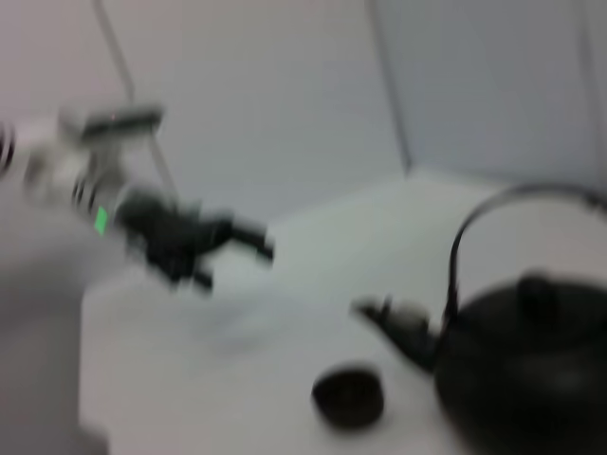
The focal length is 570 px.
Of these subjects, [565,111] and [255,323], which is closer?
[255,323]

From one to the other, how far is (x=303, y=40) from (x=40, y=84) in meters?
0.264

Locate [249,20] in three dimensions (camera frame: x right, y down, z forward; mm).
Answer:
(-60, -210, 580)

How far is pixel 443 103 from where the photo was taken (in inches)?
23.94

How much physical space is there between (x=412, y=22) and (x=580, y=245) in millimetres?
306

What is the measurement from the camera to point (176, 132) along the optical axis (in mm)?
567

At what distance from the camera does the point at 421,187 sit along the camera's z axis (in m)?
0.614

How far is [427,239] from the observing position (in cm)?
48.8

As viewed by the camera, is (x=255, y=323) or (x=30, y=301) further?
(x=30, y=301)

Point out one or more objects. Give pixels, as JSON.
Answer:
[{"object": "teacup", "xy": [348, 395]}]

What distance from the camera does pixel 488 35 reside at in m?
0.524

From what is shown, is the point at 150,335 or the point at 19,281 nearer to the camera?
the point at 150,335

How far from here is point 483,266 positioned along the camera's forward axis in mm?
426

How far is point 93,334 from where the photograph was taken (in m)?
0.484

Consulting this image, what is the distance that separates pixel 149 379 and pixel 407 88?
425 millimetres

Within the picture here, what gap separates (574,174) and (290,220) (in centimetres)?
28.0

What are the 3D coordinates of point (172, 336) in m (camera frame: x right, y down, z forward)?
(-0.106, 0.083, 0.444)

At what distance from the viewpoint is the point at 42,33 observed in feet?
1.644
